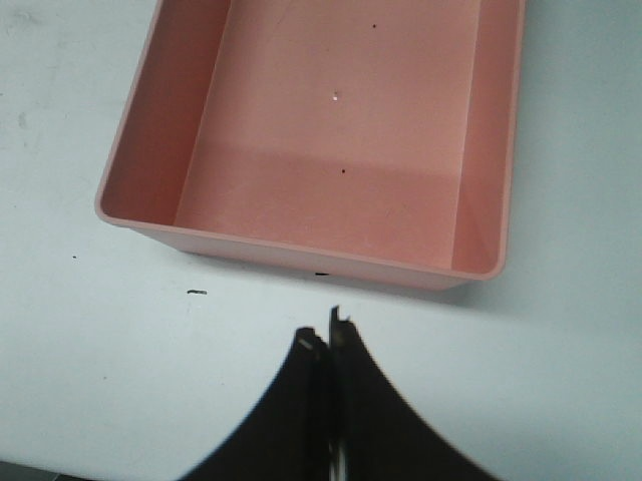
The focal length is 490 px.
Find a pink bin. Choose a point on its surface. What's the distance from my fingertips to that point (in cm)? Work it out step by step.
Where the fingertips would meet: at (330, 364), depth ≈ 11.7 cm
Pink bin: at (322, 135), depth ≈ 40.5 cm
Forward = object depth - fingertip depth = 40.5 - 11.7 = 28.8 cm
Right of the fingertips ≈ 0.1 cm
Down from the fingertips ≈ -10.8 cm
Straight-line distance = √(forward² + right² + down²) = √(28.8² + 0.1² + (-10.8)²) = 30.8 cm
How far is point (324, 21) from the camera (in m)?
0.434
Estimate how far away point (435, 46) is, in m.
0.422
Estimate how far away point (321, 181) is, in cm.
39.4
